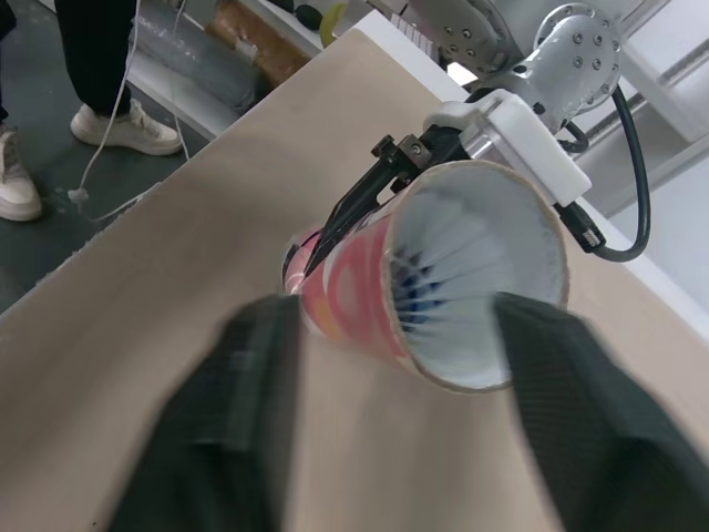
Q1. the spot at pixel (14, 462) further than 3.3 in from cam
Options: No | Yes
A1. Yes

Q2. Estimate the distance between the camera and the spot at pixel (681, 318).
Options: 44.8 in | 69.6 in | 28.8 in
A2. 28.8 in

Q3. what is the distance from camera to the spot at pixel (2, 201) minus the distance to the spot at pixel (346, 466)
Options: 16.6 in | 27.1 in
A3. 27.1 in

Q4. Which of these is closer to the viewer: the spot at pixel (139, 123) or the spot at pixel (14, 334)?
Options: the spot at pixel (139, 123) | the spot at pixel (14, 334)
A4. the spot at pixel (14, 334)

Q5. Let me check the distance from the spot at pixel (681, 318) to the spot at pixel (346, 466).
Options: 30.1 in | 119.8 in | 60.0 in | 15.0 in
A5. 30.1 in

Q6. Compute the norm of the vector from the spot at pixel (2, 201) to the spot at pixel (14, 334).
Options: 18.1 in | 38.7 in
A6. 38.7 in

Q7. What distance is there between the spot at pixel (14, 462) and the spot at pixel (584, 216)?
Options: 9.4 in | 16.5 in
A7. 9.4 in

